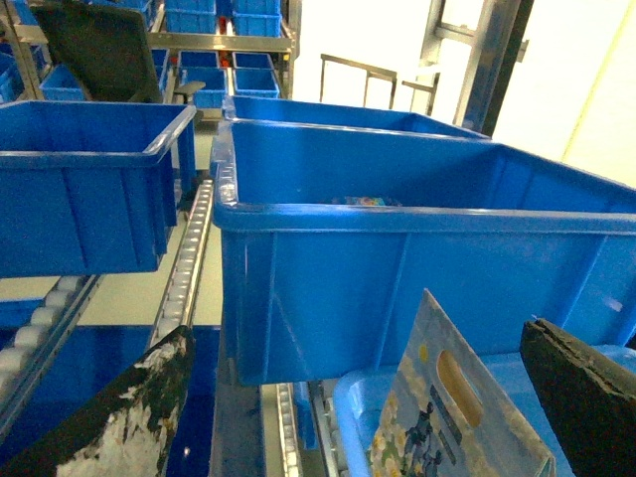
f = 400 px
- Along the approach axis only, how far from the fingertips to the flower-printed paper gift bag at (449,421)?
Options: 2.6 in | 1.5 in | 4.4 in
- 2.6 in
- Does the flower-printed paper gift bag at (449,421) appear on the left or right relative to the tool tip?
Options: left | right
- right
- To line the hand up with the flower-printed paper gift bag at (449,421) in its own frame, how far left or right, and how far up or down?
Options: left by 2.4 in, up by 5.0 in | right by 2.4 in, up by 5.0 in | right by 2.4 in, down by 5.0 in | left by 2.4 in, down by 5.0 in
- right by 2.4 in, down by 5.0 in
